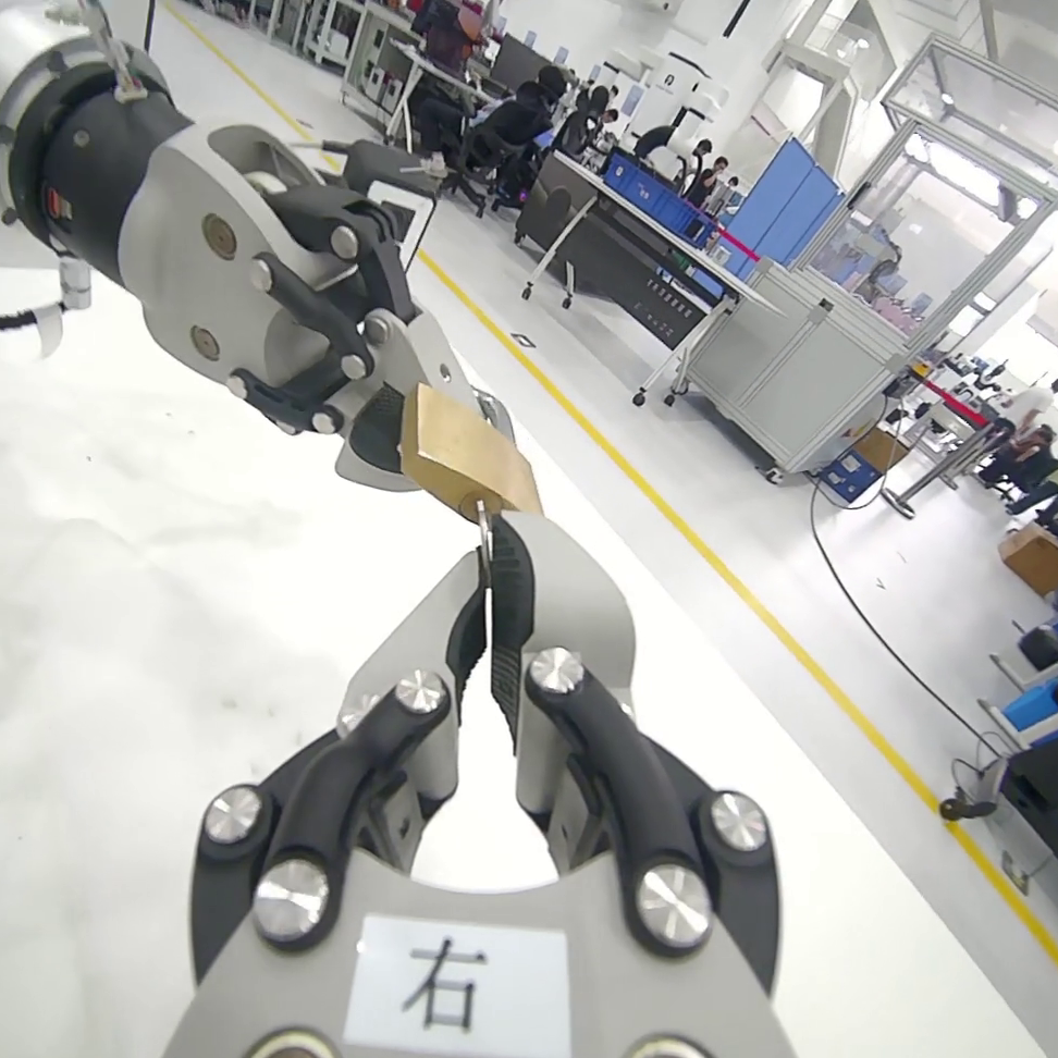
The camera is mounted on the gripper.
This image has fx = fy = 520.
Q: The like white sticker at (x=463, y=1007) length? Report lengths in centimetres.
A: 2.4
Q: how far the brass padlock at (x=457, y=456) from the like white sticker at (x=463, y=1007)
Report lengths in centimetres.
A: 12.2
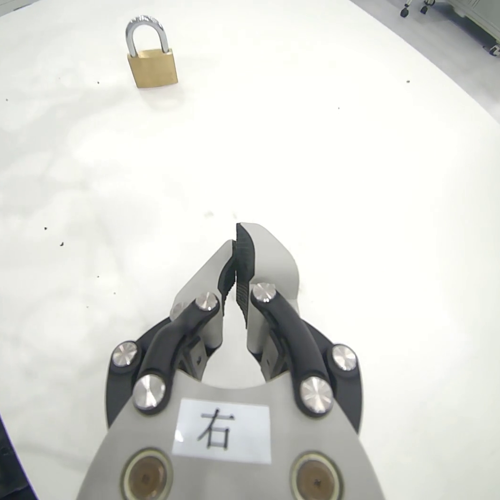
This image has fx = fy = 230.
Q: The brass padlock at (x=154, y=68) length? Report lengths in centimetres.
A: 6.3
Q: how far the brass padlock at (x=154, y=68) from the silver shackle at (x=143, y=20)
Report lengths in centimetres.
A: 4.4
